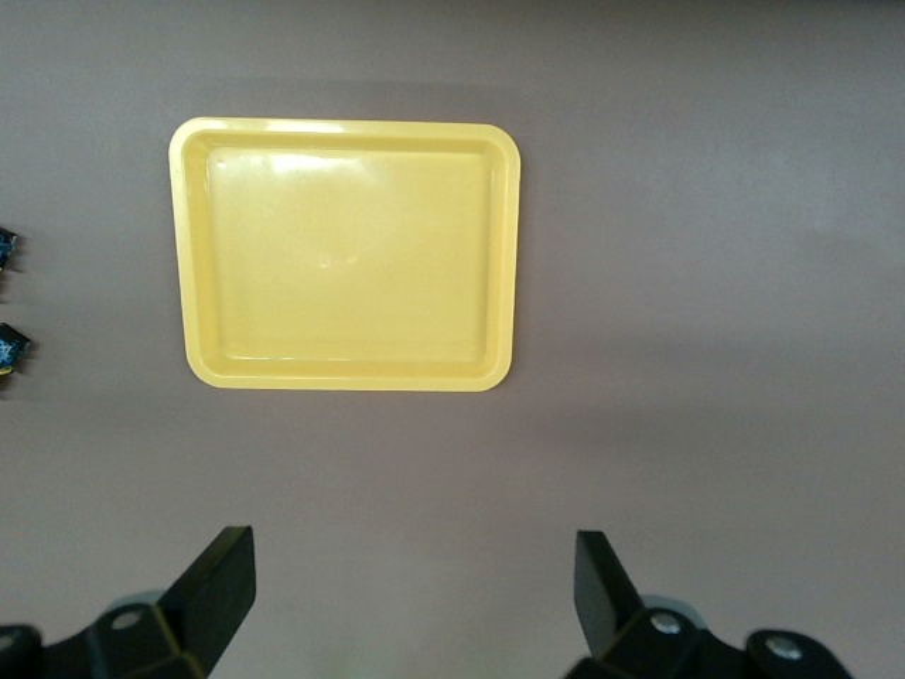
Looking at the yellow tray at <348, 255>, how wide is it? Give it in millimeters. ~337 mm
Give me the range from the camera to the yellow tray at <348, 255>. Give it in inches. ~22.4 in
